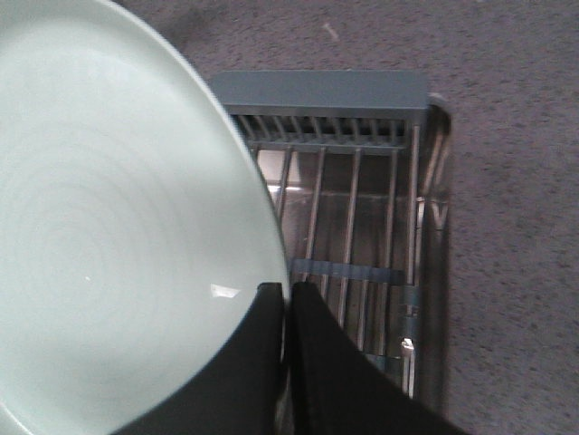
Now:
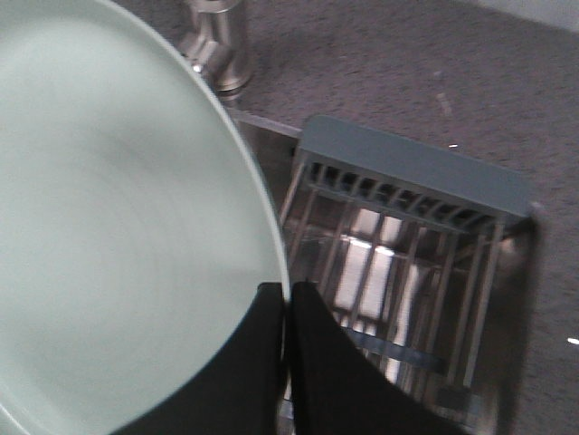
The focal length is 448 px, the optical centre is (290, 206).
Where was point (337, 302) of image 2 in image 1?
[289, 239]
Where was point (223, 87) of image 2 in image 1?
hidden
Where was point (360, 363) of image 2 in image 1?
on the gripper
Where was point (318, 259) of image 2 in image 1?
hidden
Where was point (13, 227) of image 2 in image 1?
out of view
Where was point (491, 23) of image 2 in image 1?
out of view
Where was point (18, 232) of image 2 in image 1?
out of view
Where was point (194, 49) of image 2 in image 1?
hidden
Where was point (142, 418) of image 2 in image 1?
on the gripper
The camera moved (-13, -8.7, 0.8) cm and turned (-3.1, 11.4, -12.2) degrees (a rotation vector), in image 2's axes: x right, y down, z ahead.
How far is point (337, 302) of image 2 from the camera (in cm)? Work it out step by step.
Match in image 1: (289, 239)
Lens distortion: small
Without the rotation = (289, 239) rotated by (3.1, -11.4, 12.2) degrees = (195, 205)
Shift in x = 195 - 337 = -142 px
Pixels from centre = 195 - 290 = -95 px
Depth = (focal length * move right - pixels from centre * move ahead) / shift = (448 * (-13) - (-95) * 0.8) / (-142) = (-5824 - (-76)) / (-142) = -5748 / (-142) = 40.5 cm
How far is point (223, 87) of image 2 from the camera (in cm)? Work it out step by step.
Match in image 1: hidden, so can't triangulate
Estimated depth ≈ 37.4 cm
